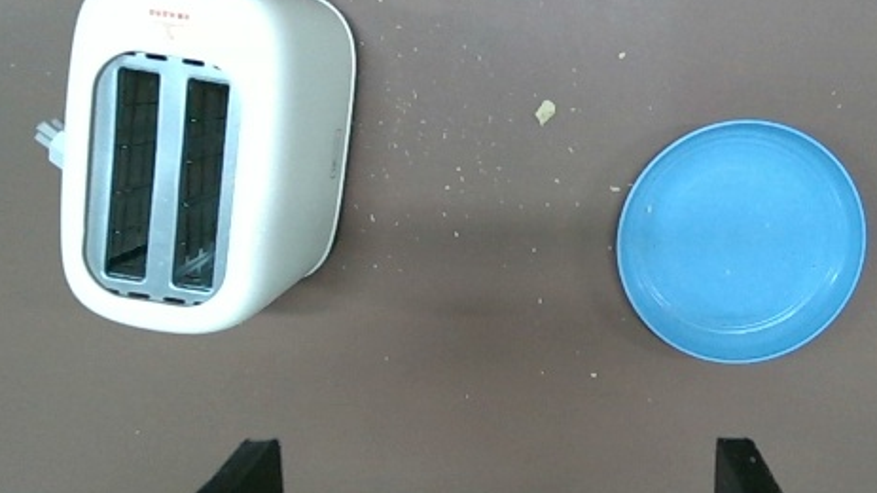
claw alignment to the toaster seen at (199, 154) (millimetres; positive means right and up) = -212, 50
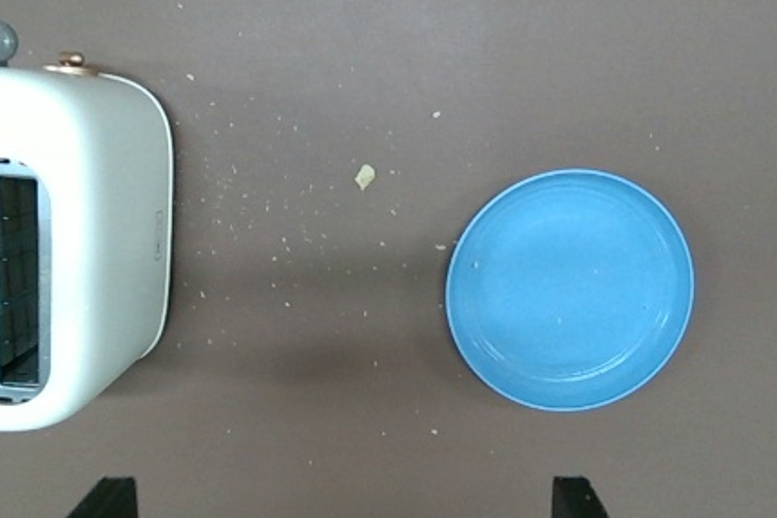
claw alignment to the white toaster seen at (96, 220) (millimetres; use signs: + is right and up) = -168, 44
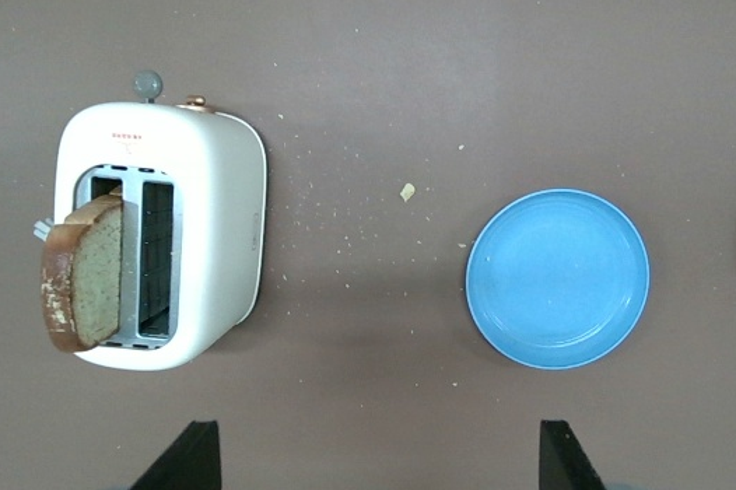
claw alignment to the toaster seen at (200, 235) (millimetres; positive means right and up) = -164, 31
